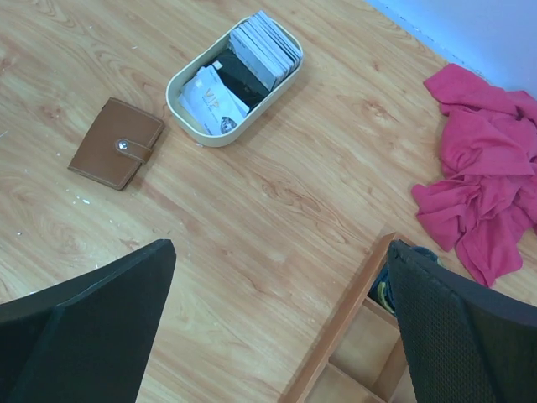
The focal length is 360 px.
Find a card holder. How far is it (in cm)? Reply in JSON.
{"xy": [186, 122], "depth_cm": 46.6}
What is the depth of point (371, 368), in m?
0.439
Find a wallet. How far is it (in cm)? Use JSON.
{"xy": [125, 130], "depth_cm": 44.1}
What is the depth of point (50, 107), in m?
0.453
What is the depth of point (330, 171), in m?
0.494
